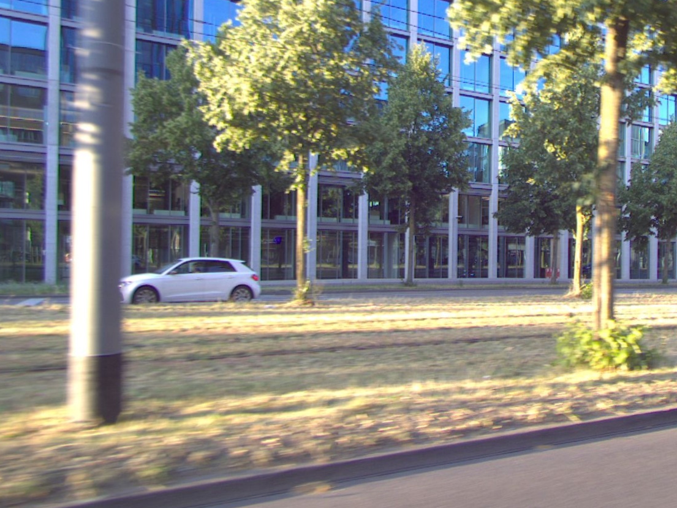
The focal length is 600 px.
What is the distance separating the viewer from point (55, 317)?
12.7m

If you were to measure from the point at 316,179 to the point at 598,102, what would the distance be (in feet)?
123

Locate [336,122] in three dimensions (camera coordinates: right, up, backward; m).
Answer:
(-0.03, 3.82, -18.50)

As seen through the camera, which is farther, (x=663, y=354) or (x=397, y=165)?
(x=397, y=165)

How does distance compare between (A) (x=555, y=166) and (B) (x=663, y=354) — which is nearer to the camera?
(B) (x=663, y=354)

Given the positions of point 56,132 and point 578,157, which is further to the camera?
point 56,132

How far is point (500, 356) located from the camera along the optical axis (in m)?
7.73

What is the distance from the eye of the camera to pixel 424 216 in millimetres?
34037

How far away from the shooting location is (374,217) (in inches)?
2215

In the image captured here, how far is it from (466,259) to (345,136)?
35504 millimetres

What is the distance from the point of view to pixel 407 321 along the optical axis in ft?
38.4

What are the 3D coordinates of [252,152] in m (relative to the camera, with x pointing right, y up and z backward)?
(-3.67, 4.30, -27.49)

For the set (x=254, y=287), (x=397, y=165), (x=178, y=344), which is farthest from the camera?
(x=397, y=165)

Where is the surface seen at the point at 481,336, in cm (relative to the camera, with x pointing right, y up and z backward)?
(234, -129, -962)

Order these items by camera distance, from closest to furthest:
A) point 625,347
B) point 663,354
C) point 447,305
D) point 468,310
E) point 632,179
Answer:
point 625,347 → point 663,354 → point 468,310 → point 447,305 → point 632,179

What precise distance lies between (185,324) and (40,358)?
144 inches

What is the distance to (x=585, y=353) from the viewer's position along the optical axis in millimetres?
6482

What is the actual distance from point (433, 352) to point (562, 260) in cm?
4510

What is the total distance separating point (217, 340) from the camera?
9349mm

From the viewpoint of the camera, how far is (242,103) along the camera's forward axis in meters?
15.2

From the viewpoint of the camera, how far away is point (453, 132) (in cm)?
3098

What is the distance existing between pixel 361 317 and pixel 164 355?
4935 millimetres

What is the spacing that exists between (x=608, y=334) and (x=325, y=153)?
11387 millimetres
